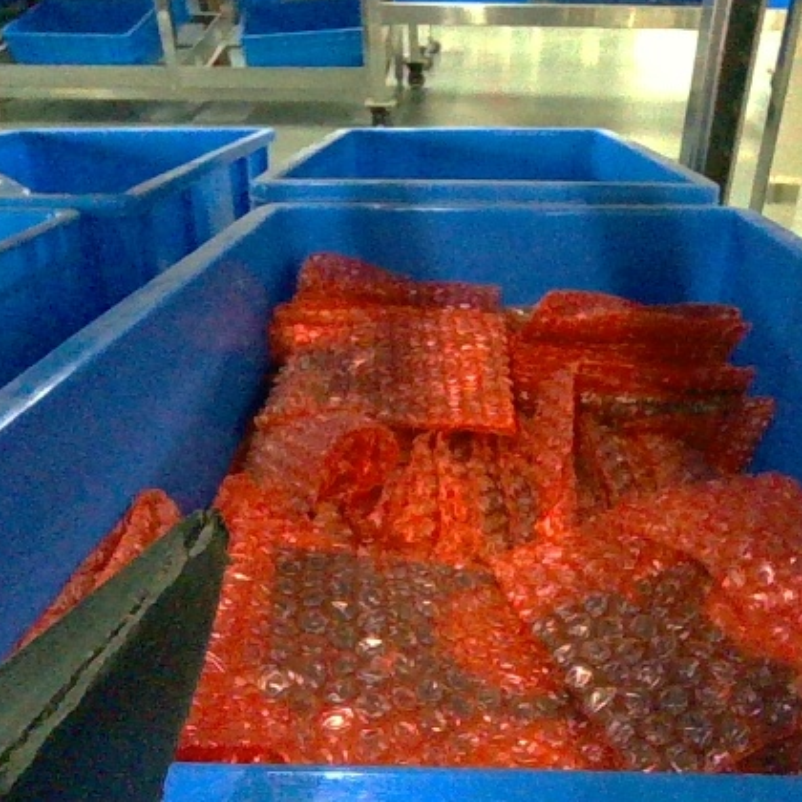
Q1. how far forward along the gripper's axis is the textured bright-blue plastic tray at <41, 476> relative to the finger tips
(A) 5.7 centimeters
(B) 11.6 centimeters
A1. B

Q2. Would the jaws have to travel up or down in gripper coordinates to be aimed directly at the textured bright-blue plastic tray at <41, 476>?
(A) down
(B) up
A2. A

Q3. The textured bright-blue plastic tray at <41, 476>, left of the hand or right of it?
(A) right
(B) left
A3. B

